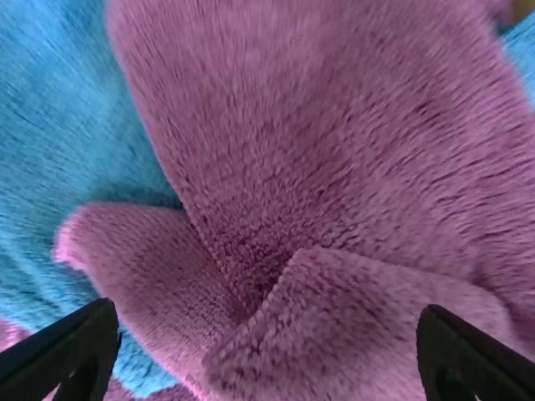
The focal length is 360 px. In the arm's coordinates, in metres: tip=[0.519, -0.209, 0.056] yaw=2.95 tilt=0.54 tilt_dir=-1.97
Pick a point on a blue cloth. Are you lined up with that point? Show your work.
Blue cloth: at (12, 167)
Where the gripper would land: (253, 306)
Offset right in the picture: about -0.083 m
Offset up in the picture: about 0.048 m
Picture right, in the arm's axes = (cos(yaw), sin(yaw)) = (cos(2.95), sin(2.95)) = (-0.982, 0.190)
Picture up, in the arm's axes = (-sin(yaw), cos(yaw)) = (-0.190, -0.982)
Move = offset right * picture right + offset up * picture up = -0.083 * (-0.982, 0.190) + 0.048 * (-0.190, -0.982) = (0.072, -0.063) m
Goal = tip + move = (0.519, -0.209) + (0.072, -0.063) = (0.591, -0.272) m
Length of the move = sqrt(0.072^2 + (-0.063)^2) = 0.096 m
Lined up (within 0.02 m)? 0.096 >= 0.02, so no
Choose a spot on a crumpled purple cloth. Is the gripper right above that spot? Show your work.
Crumpled purple cloth: at (359, 191)
Where the gripper would land: (253, 306)
Offset right in the picture: about 0.040 m
Offset up in the picture: about 0.041 m
Picture right, in the arm's axes = (cos(yaw), sin(yaw)) = (cos(2.95), sin(2.95)) = (-0.982, 0.190)
Picture up, in the arm's axes = (-sin(yaw), cos(yaw)) = (-0.190, -0.982)
Move = offset right * picture right + offset up * picture up = 0.040 * (-0.982, 0.190) + 0.041 * (-0.190, -0.982) = (-0.047, -0.033) m
Goal = tip + move = (0.519, -0.209) + (-0.047, -0.033) = (0.472, -0.242) m
Length of the move = sqrt((-0.047)^2 + (-0.033)^2) = 0.057 m
Lined up (within 0.02 m)? 0.057 >= 0.02, so no
